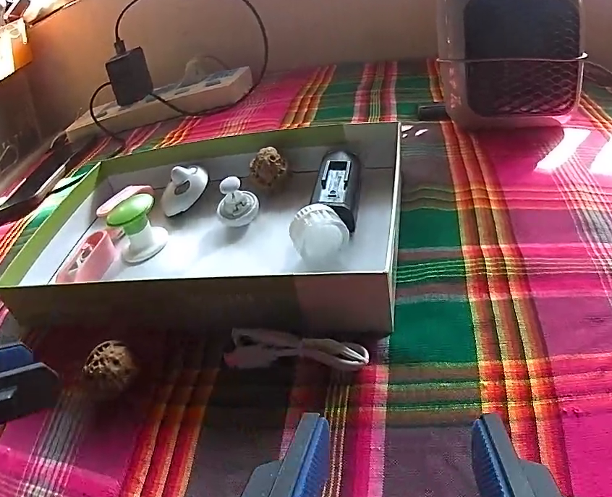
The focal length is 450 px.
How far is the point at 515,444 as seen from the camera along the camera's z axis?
13.3cm

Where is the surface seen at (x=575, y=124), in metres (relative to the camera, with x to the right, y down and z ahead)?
(0.227, -0.118, 0.329)

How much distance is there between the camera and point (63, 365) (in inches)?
8.53

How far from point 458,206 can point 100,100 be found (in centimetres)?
60.2

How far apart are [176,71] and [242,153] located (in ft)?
1.211

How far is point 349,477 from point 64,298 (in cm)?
17.4

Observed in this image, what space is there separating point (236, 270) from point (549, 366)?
0.540 feet

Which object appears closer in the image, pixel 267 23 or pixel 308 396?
pixel 308 396

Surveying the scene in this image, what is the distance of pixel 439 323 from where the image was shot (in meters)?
0.186

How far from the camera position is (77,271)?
249 millimetres

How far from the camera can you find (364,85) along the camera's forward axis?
46.3 cm

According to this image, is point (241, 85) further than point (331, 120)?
Yes

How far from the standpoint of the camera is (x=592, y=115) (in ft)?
1.130

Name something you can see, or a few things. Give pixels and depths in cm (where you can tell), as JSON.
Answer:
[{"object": "small heater", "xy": [511, 45], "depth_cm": 27.7}, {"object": "white cable", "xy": [297, 351]}, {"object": "shallow green-edged box", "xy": [197, 292], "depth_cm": 19.1}]

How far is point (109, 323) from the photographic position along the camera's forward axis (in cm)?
22.1

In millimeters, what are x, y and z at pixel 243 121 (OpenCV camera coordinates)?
(-64, -125, 425)

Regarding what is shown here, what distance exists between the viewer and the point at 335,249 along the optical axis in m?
0.224

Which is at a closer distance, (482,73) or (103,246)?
(103,246)
